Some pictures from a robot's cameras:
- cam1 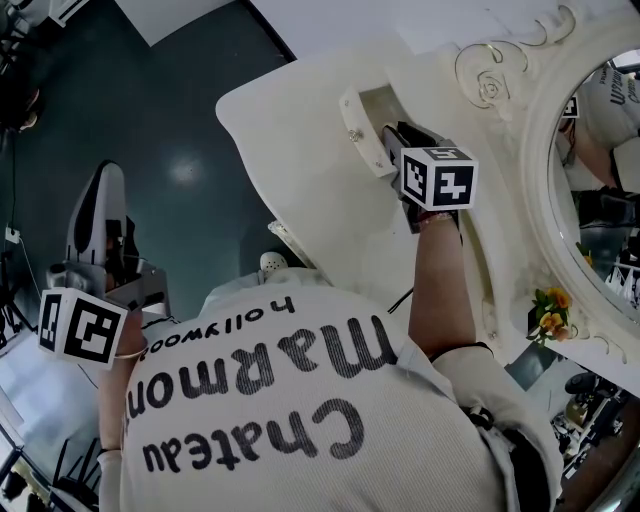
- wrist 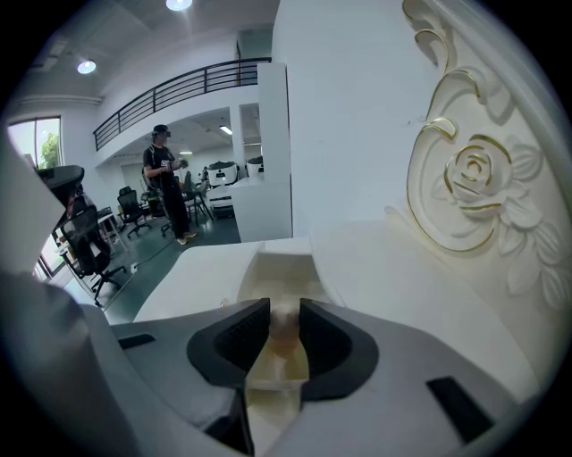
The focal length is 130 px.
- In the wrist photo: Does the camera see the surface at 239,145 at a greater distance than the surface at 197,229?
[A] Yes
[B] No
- [A]
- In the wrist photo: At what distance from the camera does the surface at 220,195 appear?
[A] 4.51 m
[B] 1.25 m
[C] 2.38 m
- [B]
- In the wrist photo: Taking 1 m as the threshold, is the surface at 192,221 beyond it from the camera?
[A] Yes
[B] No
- [A]
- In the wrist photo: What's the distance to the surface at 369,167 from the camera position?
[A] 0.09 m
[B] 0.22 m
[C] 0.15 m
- [B]
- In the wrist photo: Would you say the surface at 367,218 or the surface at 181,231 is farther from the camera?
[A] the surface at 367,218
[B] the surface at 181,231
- [B]
